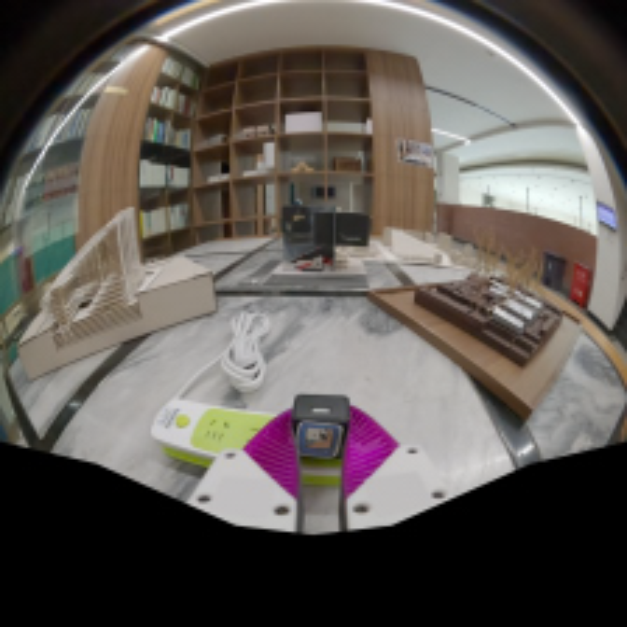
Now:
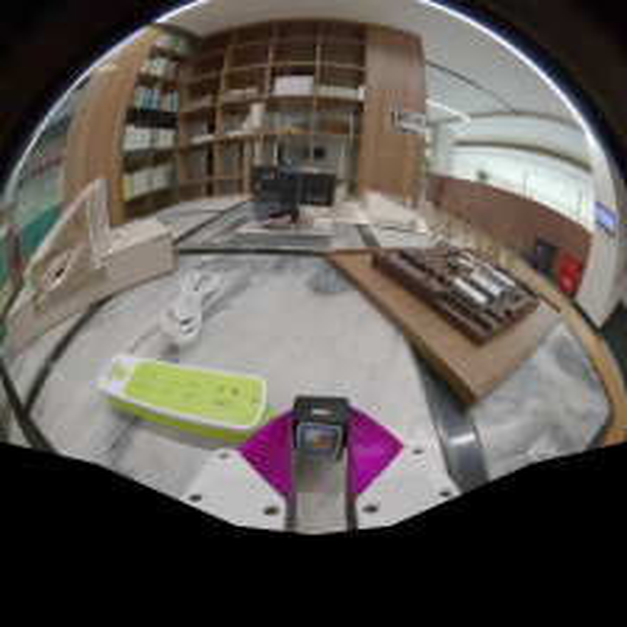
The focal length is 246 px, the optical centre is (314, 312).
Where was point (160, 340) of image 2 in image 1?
[218, 384]
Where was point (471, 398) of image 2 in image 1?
[527, 412]
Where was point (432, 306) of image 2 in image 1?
[478, 336]
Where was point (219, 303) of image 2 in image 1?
[276, 346]
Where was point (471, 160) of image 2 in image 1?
[476, 185]
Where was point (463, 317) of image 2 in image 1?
[507, 343]
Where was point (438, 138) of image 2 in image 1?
[442, 166]
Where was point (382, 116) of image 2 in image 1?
[391, 149]
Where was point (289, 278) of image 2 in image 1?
[341, 319]
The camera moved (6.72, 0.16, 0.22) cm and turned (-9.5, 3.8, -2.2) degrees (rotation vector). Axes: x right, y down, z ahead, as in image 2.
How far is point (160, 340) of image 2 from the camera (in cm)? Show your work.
Same point in image 1: (218, 384)
Lens distortion: too large to triangulate
Depth by eye ≈ 29.1 cm
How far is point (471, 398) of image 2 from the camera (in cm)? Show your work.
Same point in image 1: (527, 412)
Lens distortion: too large to triangulate
Depth by eye ≈ 22.0 cm
